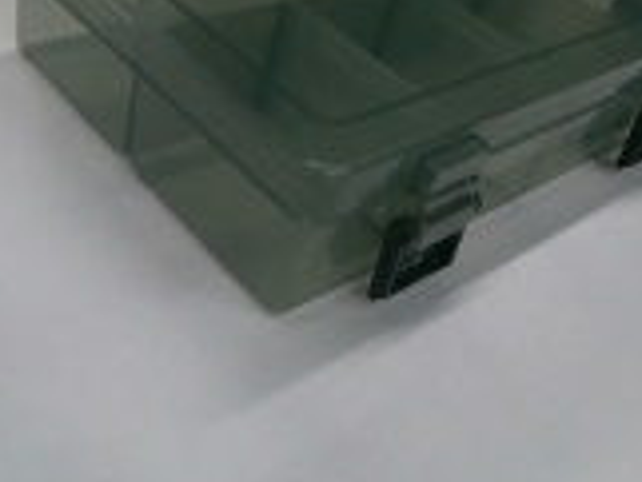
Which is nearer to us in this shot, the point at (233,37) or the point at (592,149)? point at (233,37)
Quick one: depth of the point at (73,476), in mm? 161
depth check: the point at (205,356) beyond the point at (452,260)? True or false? false
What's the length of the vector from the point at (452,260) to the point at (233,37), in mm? 83
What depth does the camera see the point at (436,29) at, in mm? 248
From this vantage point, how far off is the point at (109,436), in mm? 170
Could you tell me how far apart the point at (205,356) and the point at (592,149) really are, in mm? 155
